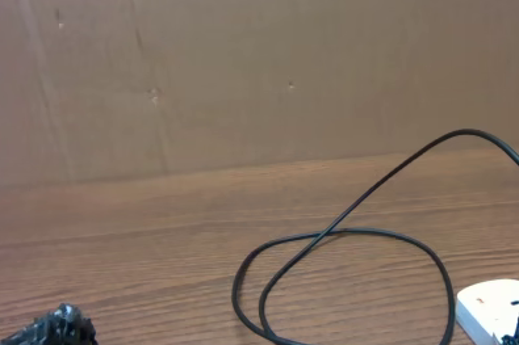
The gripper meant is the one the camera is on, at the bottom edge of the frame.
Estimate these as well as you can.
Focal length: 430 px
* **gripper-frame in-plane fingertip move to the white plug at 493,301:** right 13.8 cm; down 14.8 cm
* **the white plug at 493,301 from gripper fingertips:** 27.0 cm
